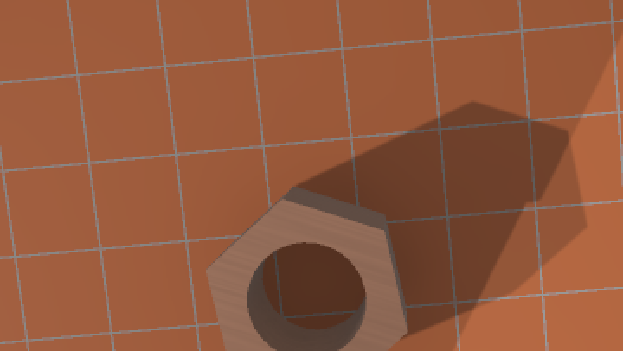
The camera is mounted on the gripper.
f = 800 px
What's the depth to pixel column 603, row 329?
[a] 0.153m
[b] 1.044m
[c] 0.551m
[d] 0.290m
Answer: a
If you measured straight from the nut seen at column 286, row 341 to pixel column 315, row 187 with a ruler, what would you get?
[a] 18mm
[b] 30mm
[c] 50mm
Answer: b
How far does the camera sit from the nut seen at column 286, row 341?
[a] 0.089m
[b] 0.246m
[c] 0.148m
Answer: c
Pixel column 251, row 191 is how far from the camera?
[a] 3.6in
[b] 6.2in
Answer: b
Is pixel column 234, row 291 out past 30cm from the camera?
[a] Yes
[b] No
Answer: b
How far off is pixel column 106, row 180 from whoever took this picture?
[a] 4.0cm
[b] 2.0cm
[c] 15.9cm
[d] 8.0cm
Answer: c
